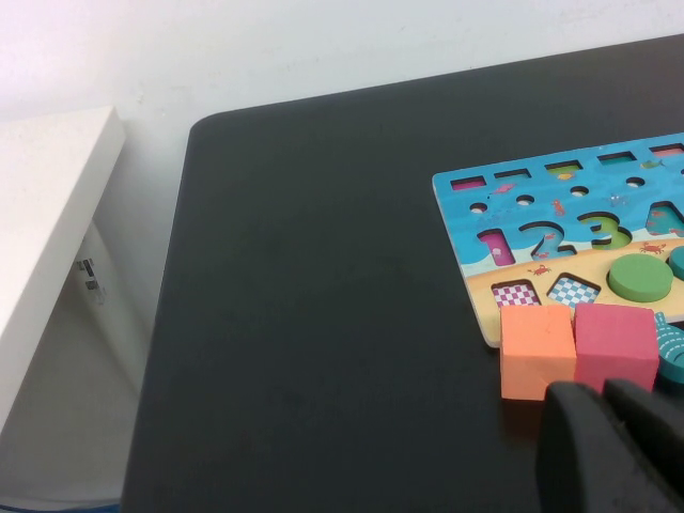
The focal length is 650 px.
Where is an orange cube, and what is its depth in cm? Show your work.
Pixel: (538, 341)
Edge pixels: (538, 306), (538, 400)
Apparent size = 400 - 306 = 94 px
True size ≈ 4.7 cm
Depth = focal length * true size / apparent size = 650 * 4.7 / 94 = 32.5 cm
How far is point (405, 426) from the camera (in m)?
0.327
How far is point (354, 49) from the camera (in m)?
0.612
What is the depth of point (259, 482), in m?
0.312
